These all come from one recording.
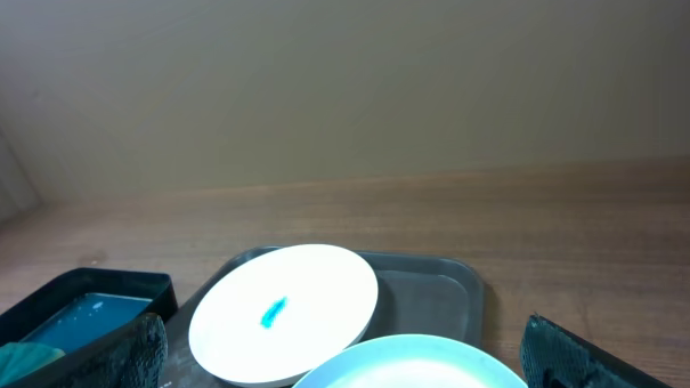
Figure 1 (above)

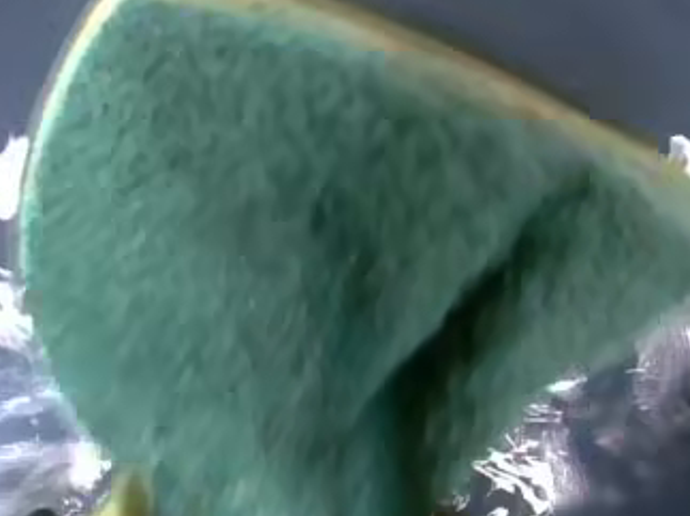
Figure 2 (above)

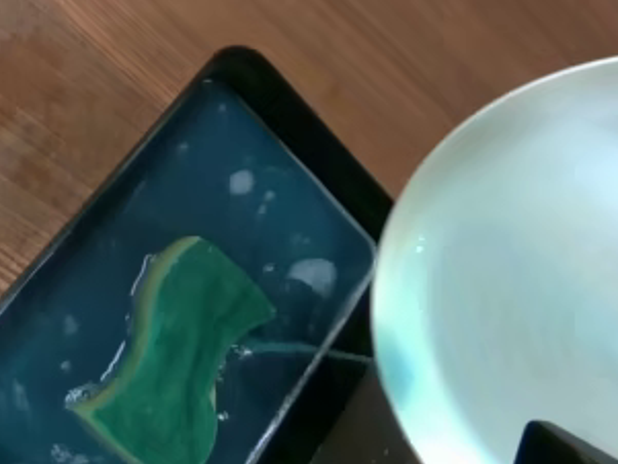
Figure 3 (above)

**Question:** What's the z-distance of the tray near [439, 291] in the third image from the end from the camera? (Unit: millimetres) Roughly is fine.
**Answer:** 362 mm

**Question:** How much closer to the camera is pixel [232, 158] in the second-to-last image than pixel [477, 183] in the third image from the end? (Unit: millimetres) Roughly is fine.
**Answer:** 468 mm

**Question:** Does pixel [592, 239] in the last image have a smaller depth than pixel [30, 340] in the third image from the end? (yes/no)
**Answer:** Yes

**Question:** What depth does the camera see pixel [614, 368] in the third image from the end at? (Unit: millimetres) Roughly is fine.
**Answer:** 66 mm

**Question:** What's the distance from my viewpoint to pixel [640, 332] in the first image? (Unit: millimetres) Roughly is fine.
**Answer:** 281 mm

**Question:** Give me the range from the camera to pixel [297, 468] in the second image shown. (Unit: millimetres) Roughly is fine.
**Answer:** 89 mm

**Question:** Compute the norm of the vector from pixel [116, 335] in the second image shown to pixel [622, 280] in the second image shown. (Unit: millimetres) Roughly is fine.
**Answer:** 67 mm

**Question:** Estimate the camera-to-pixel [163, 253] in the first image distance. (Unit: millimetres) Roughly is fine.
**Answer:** 542 mm

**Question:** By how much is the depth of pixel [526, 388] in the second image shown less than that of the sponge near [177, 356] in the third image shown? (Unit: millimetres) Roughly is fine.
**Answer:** 265 mm

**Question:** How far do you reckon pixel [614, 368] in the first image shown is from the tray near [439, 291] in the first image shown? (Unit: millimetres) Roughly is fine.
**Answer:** 306 mm

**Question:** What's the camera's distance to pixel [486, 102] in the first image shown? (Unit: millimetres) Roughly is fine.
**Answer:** 543 mm

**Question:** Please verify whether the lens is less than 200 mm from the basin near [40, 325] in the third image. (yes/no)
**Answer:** No

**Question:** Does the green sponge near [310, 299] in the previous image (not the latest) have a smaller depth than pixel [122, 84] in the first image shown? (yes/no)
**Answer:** Yes

